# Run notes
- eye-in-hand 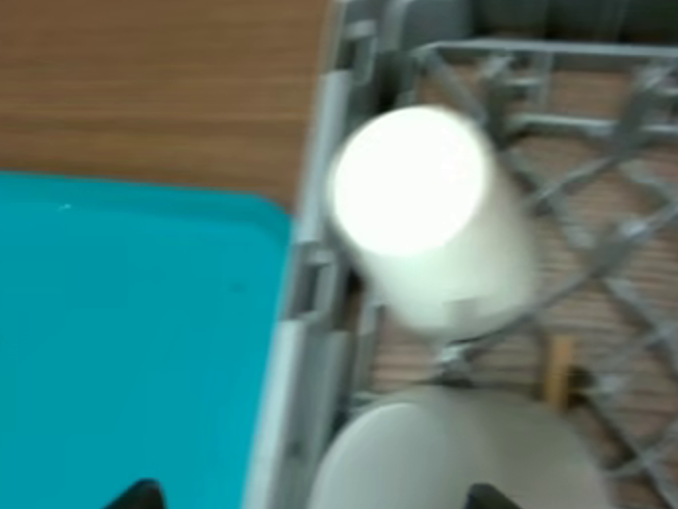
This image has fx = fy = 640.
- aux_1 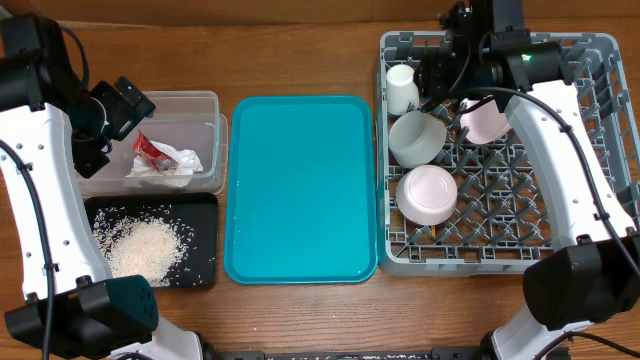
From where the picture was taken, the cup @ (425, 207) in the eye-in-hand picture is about 8.5 inches away.
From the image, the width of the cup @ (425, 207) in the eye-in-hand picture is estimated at 2.4 inches.
